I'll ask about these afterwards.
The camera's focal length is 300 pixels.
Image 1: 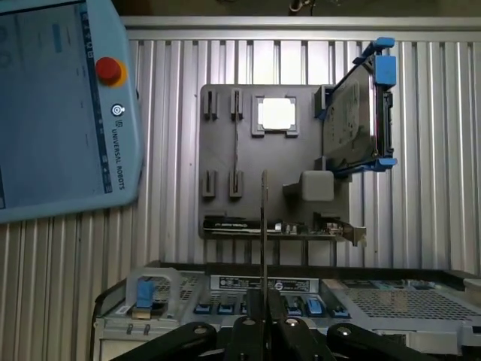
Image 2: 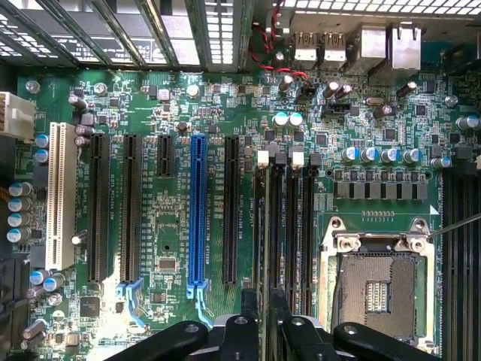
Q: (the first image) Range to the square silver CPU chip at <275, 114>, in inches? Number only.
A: 15.8
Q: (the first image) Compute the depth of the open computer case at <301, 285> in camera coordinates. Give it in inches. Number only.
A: 15.3
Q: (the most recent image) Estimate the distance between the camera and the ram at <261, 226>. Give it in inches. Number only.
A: 7.4
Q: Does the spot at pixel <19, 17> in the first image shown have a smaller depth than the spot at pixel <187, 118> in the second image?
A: No
